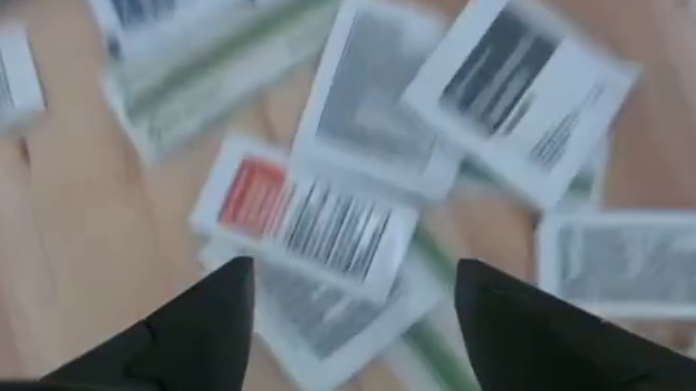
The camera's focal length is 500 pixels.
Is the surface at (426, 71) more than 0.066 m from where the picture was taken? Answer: yes
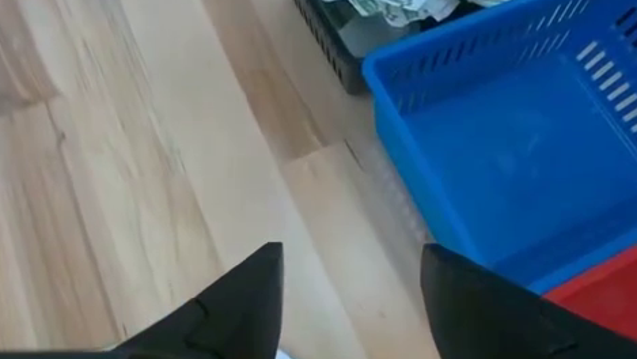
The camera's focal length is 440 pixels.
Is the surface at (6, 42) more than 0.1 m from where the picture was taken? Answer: yes
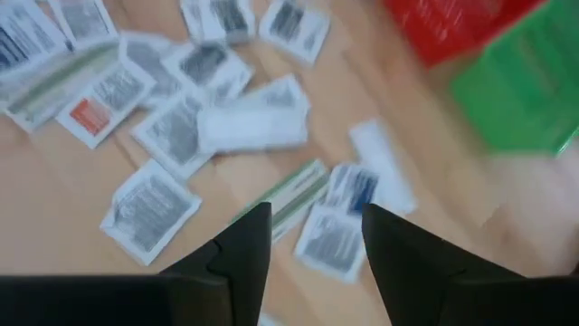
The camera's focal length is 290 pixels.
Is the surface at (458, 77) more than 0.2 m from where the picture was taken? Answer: yes
